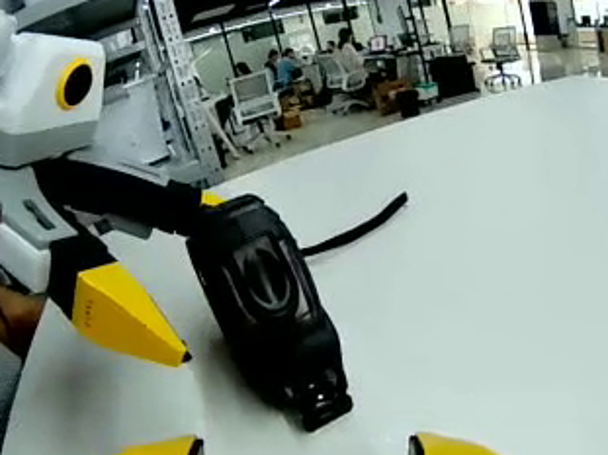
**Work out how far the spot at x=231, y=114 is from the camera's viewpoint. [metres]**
4.20

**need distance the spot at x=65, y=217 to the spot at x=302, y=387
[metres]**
0.13

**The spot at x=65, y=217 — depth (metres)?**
0.16

